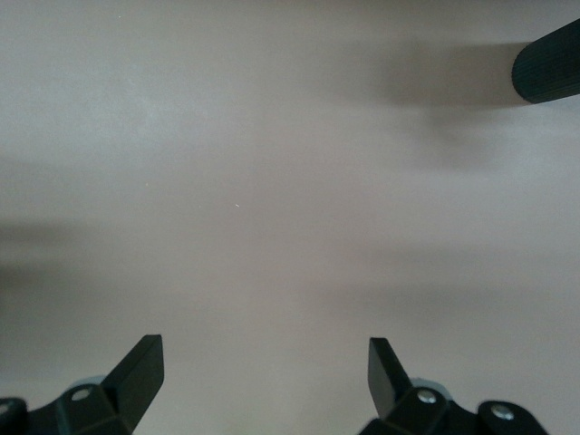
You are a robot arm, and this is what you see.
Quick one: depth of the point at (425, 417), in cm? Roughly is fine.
10 centimetres
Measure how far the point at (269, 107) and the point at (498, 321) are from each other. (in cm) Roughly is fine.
54 centimetres
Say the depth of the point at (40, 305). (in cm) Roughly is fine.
59 centimetres
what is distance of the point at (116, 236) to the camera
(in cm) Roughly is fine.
58 centimetres
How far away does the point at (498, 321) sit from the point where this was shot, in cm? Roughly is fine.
61 centimetres
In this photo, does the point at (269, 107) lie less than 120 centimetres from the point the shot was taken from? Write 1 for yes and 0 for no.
1
